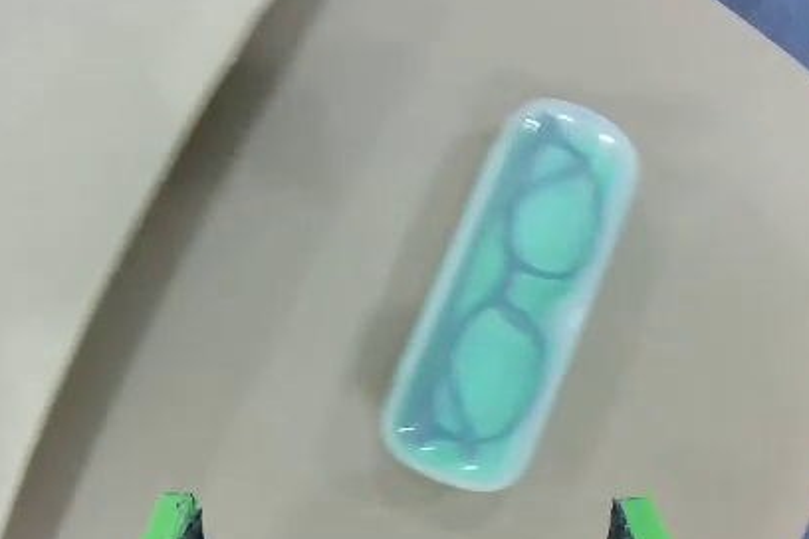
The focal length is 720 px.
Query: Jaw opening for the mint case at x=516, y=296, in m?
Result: Around 0.068m across.
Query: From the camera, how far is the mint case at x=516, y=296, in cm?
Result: Somewhere near 29.9cm.
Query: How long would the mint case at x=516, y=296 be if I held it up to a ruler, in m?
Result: Approximately 0.174m.
